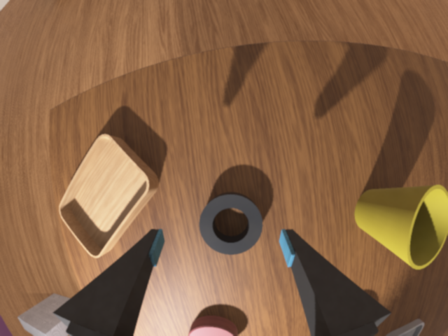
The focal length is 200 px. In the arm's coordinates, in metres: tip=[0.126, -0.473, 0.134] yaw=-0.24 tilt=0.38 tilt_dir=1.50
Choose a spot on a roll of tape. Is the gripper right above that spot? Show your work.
Roll of tape: at (222, 239)
Spot straight below the gripper: (226, 213)
Error right in the picture ≈ -0.003 m
Error up in the picture ≈ -0.022 m
Picture right, in the arm's axes = (cos(yaw), sin(yaw)) = (cos(-0.24), sin(-0.24)) = (0.971, -0.238)
Picture up, in the arm's axes = (-sin(yaw), cos(yaw)) = (0.238, 0.971)
Move = error right · picture right + error up · picture up = -0.003 · (0.971, -0.238) + (-0.022) · (0.238, 0.971) = (-0.008, -0.021) m
Goal = tip + move = (0.126, -0.473) + (-0.008, -0.021) = (0.118, -0.494) m
Distance to move = √((-0.008)² + (-0.021)²) = 0.022 m
Lined up (within 0.02 m)? 0.022 ≥ 0.02, so no
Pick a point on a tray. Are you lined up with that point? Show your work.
Tray: at (106, 194)
Spot straight below the gripper: (226, 213)
Error right in the picture ≈ -0.132 m
Error up in the picture ≈ 0.012 m
Picture right, in the arm's axes = (cos(yaw), sin(yaw)) = (cos(-0.24), sin(-0.24)) = (0.971, -0.238)
Picture up, in the arm's axes = (-sin(yaw), cos(yaw)) = (0.238, 0.971)
Move = error right · picture right + error up · picture up = -0.132 · (0.971, -0.238) + 0.012 · (0.238, 0.971) = (-0.125, 0.043) m
Goal = tip + move = (0.126, -0.473) + (-0.125, 0.043) = (0.001, -0.430) m
Distance to move = √((-0.125)² + 0.043²) = 0.132 m
Lined up (within 0.02 m)? 0.132 ≥ 0.02, so no
